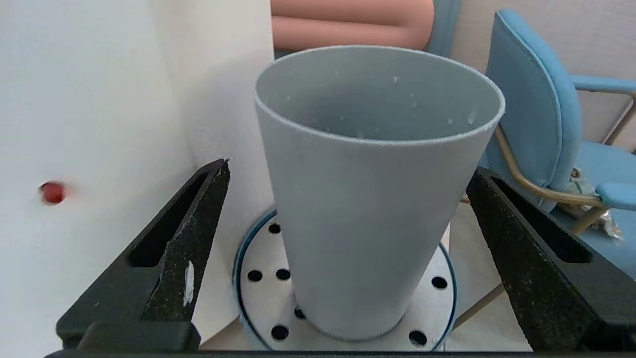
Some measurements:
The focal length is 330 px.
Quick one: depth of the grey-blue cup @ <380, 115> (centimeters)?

The camera is 14.1 cm from the grey-blue cup @ <380, 115>.

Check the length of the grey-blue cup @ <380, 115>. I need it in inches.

Maybe 4.0 in.

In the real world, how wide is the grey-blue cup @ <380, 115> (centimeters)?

It's about 6.5 cm across.

